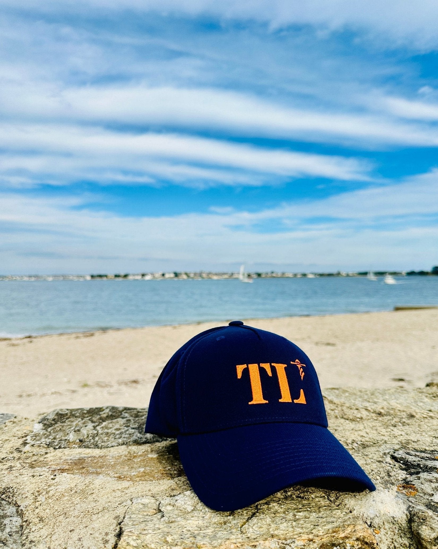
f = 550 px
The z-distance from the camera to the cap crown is 58cm.
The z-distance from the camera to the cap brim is 51cm.
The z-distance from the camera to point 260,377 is 59cm.
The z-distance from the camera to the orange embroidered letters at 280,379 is 59cm.
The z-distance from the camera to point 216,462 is 52cm.
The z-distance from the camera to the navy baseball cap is 56cm.
